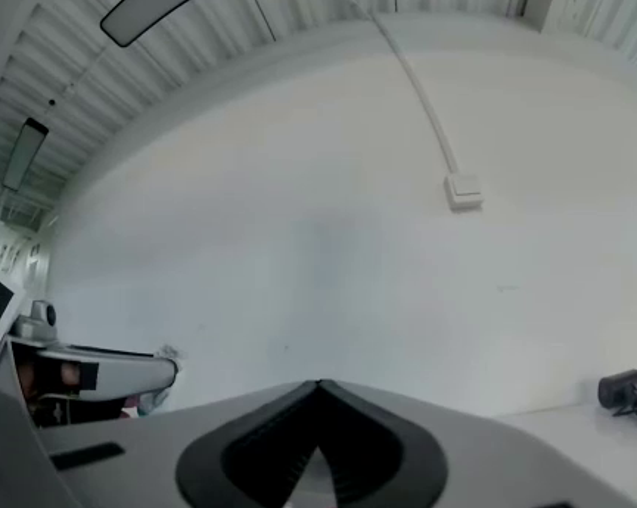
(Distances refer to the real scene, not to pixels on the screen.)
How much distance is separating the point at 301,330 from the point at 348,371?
0.162m

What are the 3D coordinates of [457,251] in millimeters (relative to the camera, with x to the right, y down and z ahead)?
(351, -11, 511)

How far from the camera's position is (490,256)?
483 millimetres

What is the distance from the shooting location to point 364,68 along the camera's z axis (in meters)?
0.767

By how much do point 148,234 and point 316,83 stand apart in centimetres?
97.8

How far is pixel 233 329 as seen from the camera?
0.623 m

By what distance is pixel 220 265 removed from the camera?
69.4 centimetres

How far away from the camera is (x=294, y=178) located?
0.699 m

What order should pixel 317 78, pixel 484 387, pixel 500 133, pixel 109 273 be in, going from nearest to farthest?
pixel 484 387
pixel 500 133
pixel 317 78
pixel 109 273

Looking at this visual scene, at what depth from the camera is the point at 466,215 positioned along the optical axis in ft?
1.721

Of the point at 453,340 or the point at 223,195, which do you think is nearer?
the point at 453,340

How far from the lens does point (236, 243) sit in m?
0.697

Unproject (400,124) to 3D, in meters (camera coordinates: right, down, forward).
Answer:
(0.264, -0.424, 0.650)

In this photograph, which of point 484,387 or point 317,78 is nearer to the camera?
point 484,387

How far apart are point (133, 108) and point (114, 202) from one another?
2.963 feet

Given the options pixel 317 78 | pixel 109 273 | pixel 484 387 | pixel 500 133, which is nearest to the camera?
pixel 484 387

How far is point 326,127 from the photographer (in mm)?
723

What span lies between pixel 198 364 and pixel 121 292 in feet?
1.955

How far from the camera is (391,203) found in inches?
23.24

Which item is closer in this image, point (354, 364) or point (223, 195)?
point (354, 364)

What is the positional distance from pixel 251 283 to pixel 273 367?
0.824ft

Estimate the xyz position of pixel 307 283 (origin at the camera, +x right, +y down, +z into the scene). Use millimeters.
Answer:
(-30, 80, 597)

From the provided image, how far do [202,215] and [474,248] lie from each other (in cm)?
88.1
